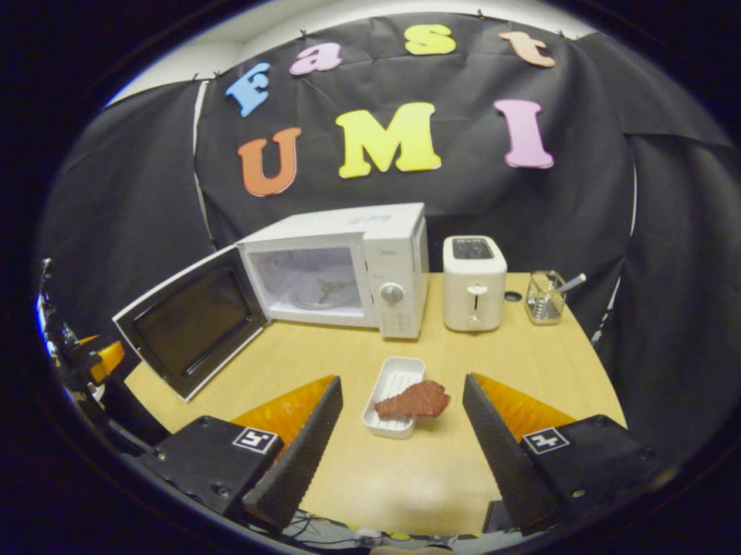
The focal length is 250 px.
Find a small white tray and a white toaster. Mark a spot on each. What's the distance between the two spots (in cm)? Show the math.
Small white tray: at (392, 388), depth ≈ 37.9 cm
White toaster: at (474, 281), depth ≈ 44.7 cm
Difference across the image ≈ 25.5 cm
Depth difference = 44.7 − 37.9 = 6.8 cm
Straight-line distance = √(difference across the image² + depth difference²) = √(25.5² + 6.8²) = 26.4 cm
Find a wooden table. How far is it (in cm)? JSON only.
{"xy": [393, 462], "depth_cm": 25.6}
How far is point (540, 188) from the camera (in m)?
0.654
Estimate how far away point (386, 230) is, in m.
0.429
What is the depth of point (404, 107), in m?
0.647
